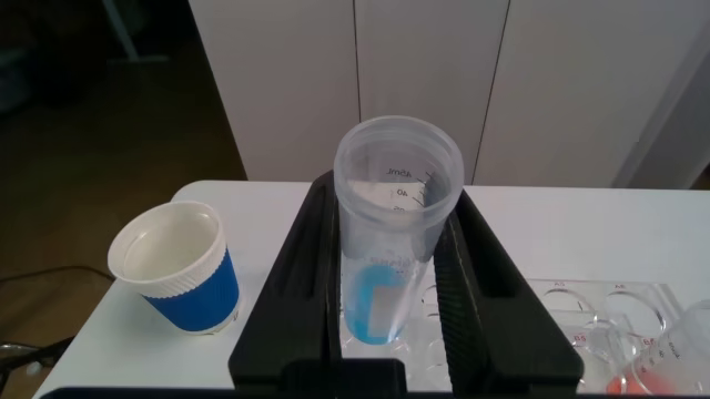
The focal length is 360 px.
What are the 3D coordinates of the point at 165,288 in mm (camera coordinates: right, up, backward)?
(-120, -60, -235)

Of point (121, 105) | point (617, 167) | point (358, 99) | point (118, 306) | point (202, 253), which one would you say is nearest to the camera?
point (202, 253)

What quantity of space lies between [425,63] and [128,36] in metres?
3.05

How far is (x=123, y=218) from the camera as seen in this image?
1557mm

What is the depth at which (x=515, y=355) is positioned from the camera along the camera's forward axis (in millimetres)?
66

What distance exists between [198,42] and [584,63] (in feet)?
10.29

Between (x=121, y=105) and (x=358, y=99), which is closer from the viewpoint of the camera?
(x=358, y=99)

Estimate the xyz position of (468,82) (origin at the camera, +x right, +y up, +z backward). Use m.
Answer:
(0.354, 0.341, -1.052)

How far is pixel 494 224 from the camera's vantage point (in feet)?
1.17

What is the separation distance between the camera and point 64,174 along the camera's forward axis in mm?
1841

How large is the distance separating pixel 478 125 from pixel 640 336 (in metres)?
0.96

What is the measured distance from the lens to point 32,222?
158.6cm

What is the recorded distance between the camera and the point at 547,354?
66 mm

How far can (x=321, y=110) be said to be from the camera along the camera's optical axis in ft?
3.60

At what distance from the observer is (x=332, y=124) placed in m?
1.14

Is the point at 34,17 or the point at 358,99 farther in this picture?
the point at 34,17

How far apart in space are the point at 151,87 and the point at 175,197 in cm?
254.8

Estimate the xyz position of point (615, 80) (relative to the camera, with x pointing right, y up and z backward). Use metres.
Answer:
(0.588, 0.260, -0.783)

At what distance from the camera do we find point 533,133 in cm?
100.7

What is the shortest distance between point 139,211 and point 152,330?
4.921 ft

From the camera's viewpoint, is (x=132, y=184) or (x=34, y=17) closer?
(x=132, y=184)

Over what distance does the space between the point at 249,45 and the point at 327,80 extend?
0.776 feet

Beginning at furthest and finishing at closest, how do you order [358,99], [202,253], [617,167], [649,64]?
[358,99]
[617,167]
[649,64]
[202,253]
